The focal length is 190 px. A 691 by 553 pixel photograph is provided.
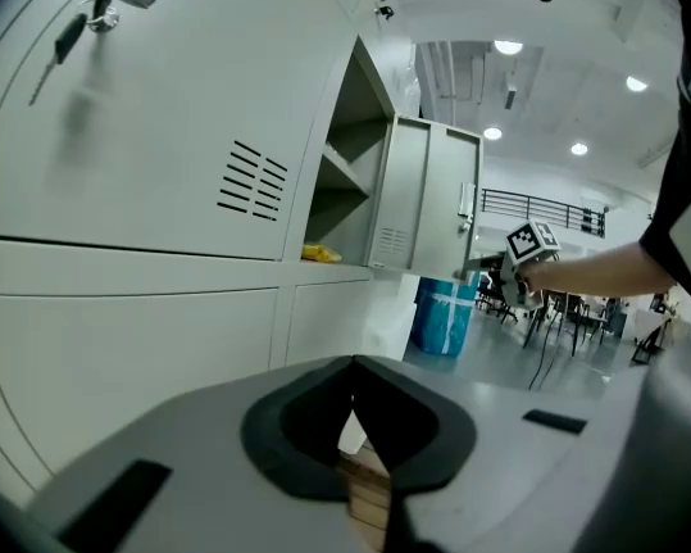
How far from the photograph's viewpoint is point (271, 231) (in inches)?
7.57

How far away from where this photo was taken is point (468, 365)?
1359mm

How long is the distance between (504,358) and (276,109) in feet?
7.580

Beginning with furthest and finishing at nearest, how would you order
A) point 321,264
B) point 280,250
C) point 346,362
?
point 321,264
point 280,250
point 346,362

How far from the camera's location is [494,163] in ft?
15.560

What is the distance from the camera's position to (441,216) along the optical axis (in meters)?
0.439

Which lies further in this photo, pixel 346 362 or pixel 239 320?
pixel 239 320

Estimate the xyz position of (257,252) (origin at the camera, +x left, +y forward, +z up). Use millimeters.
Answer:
(89, 183, 24)

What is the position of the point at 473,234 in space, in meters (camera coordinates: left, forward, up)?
(-0.326, 0.429, 0.104)

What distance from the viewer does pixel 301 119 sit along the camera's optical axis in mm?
179

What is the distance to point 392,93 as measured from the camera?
367 mm

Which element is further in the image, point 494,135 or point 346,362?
point 494,135

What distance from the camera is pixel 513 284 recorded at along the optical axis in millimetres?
304

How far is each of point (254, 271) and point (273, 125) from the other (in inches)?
5.89

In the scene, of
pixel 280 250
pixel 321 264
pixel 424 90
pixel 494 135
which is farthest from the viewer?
pixel 494 135

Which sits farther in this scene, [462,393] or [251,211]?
[251,211]

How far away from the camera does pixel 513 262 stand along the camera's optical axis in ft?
0.920

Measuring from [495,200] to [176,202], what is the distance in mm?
7361

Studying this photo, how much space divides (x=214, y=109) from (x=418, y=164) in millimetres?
467

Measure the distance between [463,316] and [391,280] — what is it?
1.259 meters

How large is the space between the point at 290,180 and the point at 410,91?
0.863 metres

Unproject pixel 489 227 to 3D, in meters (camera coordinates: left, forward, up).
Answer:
(-4.584, 5.176, 1.492)

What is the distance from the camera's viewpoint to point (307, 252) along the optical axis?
32.8 cm
